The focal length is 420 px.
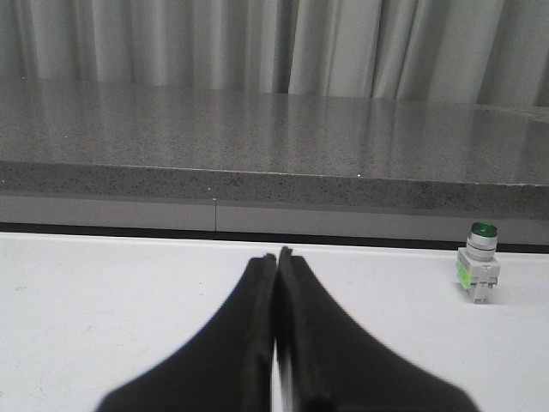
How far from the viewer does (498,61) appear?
1.14 metres

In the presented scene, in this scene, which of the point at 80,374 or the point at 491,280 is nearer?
the point at 80,374

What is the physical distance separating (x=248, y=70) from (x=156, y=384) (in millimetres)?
1083

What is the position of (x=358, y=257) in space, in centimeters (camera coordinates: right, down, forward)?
(10.3, 8.7, 52.2)

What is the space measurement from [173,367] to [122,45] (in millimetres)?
1144

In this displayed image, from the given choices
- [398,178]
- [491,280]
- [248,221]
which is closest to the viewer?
[491,280]

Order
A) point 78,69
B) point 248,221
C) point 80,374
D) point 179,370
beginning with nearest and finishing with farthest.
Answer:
point 179,370 < point 80,374 < point 248,221 < point 78,69

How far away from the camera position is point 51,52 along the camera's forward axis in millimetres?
1061

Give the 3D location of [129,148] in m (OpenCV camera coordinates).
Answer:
(-0.197, -0.052, 0.568)

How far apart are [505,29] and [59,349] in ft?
3.98

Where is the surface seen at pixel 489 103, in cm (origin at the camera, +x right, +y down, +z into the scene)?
(59.1, -23.1, 117.2)

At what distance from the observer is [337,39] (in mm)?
1041

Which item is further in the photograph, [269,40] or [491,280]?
[269,40]

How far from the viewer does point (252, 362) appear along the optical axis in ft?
0.23

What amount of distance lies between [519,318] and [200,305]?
1.047ft

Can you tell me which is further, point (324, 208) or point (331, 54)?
point (331, 54)

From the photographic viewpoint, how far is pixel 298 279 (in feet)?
0.35

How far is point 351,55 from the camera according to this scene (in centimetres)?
104.7

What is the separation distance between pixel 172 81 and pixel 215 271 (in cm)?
74.9

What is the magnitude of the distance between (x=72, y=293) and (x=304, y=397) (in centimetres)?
42.4

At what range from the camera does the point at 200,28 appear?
1.05 meters

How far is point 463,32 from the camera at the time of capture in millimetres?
1082

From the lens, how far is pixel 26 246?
0.50 meters
